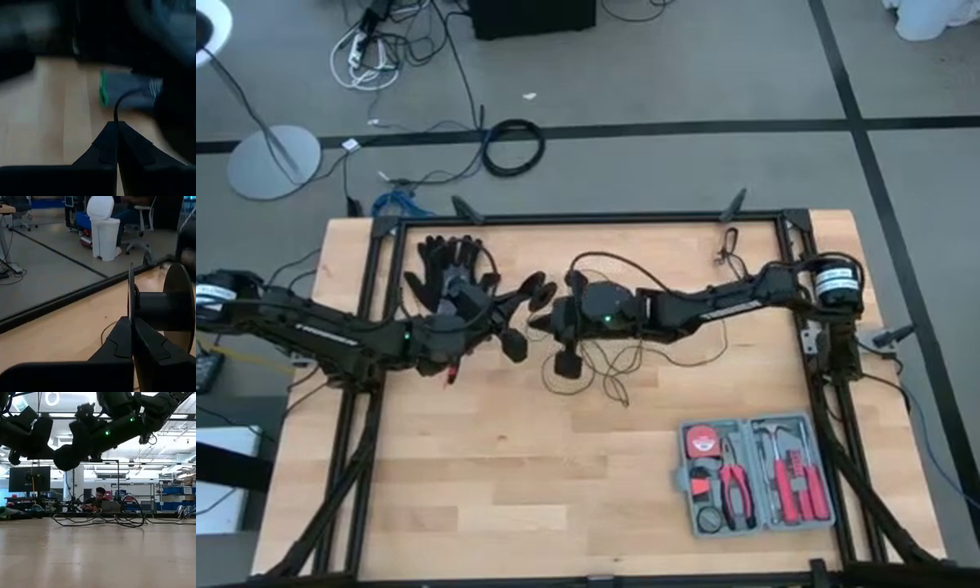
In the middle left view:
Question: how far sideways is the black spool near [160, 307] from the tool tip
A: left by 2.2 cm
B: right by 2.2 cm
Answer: B

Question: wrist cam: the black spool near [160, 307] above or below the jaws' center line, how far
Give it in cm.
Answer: up by 0.2 cm

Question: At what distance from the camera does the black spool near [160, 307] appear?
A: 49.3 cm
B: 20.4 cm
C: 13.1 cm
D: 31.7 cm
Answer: C

